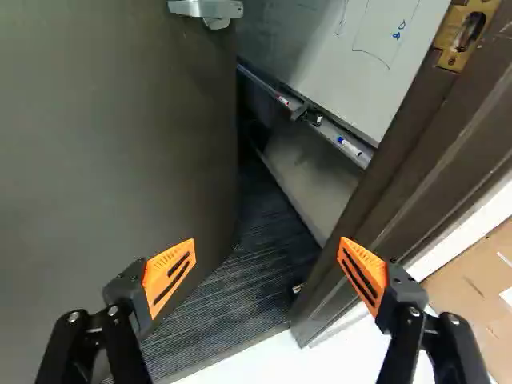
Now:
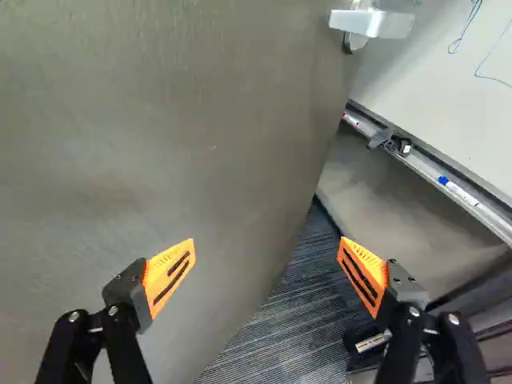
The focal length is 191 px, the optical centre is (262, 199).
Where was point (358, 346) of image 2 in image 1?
[294, 289]
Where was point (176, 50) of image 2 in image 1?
[55, 28]
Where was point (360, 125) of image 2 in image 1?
[289, 104]
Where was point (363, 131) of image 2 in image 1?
[290, 109]
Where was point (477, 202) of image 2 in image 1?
[359, 152]
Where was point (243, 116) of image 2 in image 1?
[117, 69]
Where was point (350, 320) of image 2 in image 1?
[292, 275]
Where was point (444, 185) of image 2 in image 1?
[340, 143]
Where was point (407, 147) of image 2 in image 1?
[319, 118]
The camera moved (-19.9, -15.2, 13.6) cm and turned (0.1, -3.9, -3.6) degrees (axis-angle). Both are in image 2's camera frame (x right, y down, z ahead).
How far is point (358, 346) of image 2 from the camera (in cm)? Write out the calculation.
Same point in image 1: (294, 289)
Lens distortion: small
Without the rotation = (294, 289) rotated by (-0.1, 3.9, 3.6) degrees = (302, 293)
Shift in x = 302 - 358 = -56 px
Pixels from centre = 302 - 262 = 40 px
Depth = (focal length × move right - pixels from centre × move ahead) / shift = (191 × (-19.9) - 40 × 13.6) / (-56) = (-3800.9 - 544) / (-56) = -4344.9 / (-56) = 77.6 cm
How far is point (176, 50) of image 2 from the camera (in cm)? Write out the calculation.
Same point in image 1: (55, 28)
Lens distortion: too large to triangulate
Estimated depth ≈ 13.4 cm
